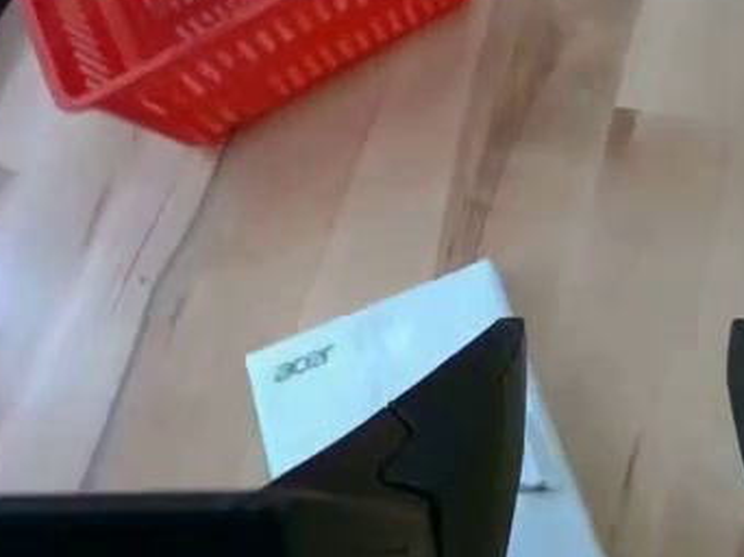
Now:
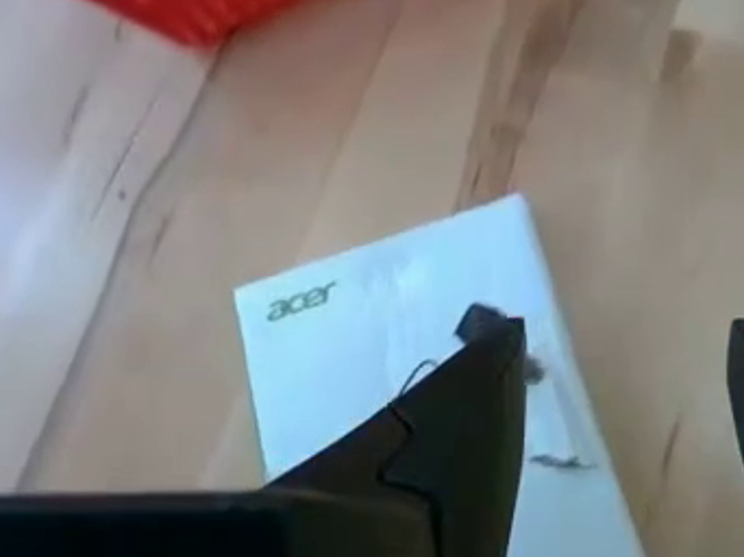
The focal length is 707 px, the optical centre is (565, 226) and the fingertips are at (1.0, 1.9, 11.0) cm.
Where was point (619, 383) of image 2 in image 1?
[581, 415]
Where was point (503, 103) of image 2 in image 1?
[472, 180]
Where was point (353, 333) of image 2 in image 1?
[351, 388]
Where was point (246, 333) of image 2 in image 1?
[258, 394]
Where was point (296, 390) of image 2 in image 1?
[304, 441]
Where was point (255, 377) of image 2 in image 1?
[266, 432]
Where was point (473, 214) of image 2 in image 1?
[448, 278]
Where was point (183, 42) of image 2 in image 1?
[192, 143]
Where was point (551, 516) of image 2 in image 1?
[525, 534]
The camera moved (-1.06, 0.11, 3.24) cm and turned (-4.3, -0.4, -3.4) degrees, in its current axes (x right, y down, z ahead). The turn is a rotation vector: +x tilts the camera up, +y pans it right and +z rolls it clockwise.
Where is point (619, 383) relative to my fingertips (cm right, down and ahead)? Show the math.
Same point in image 1: (581, 415)
Lens distortion: small
Corrected for the turn = (581, 415) rotated by (4.3, 0.4, 3.4) degrees = (576, 360)
Shift in x = 576 − 619 = -43 px
Pixels from centre = 576 − 565 = 11 px
Depth = (focal length × move right − pixels from centre × move ahead) / shift = (707 × (-1.06) − 11 × 3.24) / (-43) = (-749.42 − 35.64) / (-43) = -785.06 / (-43) = 18.3 cm
Right of the camera = (x − centre x) × depth / focal length = (619 − 565) × 18.3 / 707 = 1.4 cm
Down from the camera = (y − centre y) × depth / focal length = (383 − 226) × 18.3 / 707 = 4.1 cm
Offset = (right, down, depth) − fingertips = (1.4, 4.1, 18.3) − (1.0, 1.9, 11.0) = (0.4, 2.2, 7.3) cm
If I closed now, would that point be between the fingertips? no
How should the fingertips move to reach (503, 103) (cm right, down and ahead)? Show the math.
Same point in image 1: (472, 180)
Lens distortion: small
Corrected for the turn = (472, 180) rotated by (4.3, 0.4, 3.4) degrees = (481, 121)
Shift in x = 481 − 503 = -22 px
Pixels from centre = 481 − 565 = -84 px
Depth = (focal length × move right − pixels from centre × move ahead) / shift = (707 × (-1.06) − (-84) × 3.24) / (-22) = (-749.42 − (-272.16)) / (-22) = -477.26 / (-22) = 21.7 cm
Right of the camera = (x − centre x) × depth / focal length = (503 − 565) × 21.7 / 707 = -1.9 cm
Down from the camera = (y − centre y) × depth / focal length = (103 − 226) × 21.7 / 707 = -3.8 cm
Offset = (right, down, depth) − fingertips = (-1.9, -3.8, 21.7) − (1.0, 1.9, 11.0) = (-2.9, -5.7, 10.7) cm
If I closed now, would that point be between the fingertips? no
